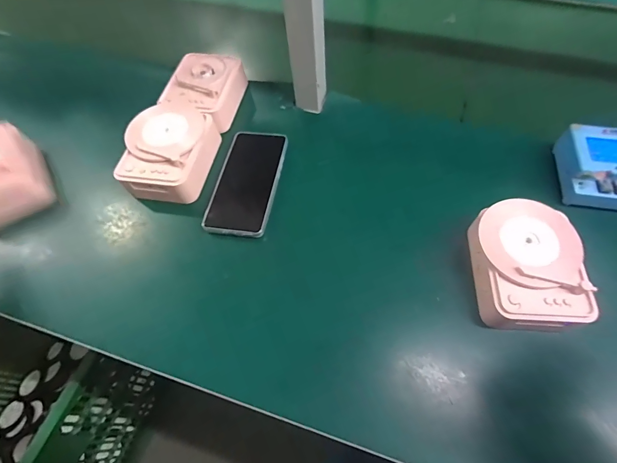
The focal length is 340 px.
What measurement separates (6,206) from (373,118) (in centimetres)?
65.4

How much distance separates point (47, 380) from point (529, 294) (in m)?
1.26

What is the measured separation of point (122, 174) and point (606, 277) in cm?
62.0

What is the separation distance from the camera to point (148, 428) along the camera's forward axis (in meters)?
0.99

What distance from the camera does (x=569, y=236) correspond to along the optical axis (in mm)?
335

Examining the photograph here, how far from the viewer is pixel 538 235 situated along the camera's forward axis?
13.31 inches

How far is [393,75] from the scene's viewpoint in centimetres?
68.1

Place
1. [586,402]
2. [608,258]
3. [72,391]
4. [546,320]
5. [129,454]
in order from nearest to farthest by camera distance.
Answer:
[546,320] < [608,258] < [586,402] < [72,391] < [129,454]

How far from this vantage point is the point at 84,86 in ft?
2.62

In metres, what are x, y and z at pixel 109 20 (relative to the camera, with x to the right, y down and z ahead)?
(-0.444, -0.475, 0.782)

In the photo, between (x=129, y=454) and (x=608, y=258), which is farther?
(x=129, y=454)

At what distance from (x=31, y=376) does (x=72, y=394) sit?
1.822 ft

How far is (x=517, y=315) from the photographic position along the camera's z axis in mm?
312

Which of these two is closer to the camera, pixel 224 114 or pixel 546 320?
pixel 546 320

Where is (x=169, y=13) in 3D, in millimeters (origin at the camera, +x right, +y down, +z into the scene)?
(-331, -523, 826)

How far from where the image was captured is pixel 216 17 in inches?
33.68

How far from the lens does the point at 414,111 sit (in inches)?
26.13

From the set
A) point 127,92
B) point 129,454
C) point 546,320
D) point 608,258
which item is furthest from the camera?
point 129,454

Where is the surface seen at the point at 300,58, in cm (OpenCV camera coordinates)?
(-1.0, -23.7, 45.8)

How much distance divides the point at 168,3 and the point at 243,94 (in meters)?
0.48

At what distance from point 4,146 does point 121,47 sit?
47.0cm

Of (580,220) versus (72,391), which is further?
(72,391)

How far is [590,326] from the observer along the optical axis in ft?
1.38
